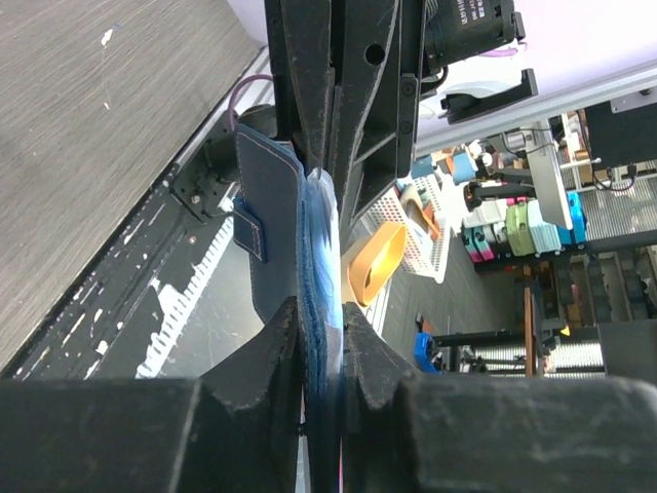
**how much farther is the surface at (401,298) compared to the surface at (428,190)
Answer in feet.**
6.6 ft.

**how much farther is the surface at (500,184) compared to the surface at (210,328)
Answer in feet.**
2.9 ft.

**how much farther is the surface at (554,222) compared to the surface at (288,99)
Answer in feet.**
2.9 ft.

